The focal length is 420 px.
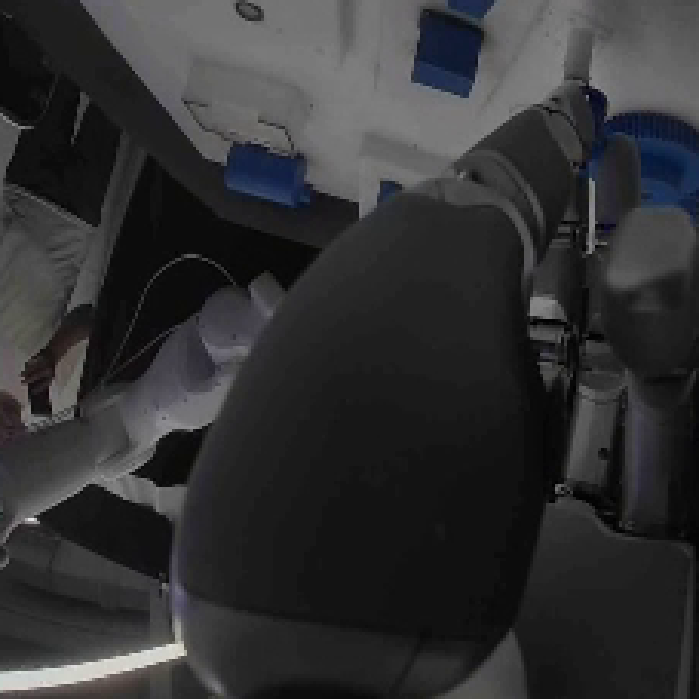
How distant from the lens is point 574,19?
0.349 feet

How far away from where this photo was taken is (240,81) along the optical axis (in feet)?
0.72

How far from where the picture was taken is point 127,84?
34.2cm

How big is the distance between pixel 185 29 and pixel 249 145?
0.13m

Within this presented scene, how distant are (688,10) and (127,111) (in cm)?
48.3

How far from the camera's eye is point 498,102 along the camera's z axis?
168 mm

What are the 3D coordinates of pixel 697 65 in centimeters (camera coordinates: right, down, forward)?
(11.7, -7.7, 9.6)

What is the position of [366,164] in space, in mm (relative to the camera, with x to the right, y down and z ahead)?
(8, -93, 258)

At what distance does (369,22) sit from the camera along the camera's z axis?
15.0 centimetres

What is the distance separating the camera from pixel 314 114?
246mm

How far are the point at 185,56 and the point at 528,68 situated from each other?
0.638 feet

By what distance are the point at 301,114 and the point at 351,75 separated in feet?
0.18

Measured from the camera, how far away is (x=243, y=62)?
20.7 cm

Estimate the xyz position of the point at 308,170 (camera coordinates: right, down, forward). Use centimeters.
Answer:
(-3.9, -12.0, 35.2)

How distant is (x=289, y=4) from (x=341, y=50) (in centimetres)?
3.0

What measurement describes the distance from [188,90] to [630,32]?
22.8 cm

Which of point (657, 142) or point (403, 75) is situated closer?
point (657, 142)

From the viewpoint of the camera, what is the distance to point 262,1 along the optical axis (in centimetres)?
14.5

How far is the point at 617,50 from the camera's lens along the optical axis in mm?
109
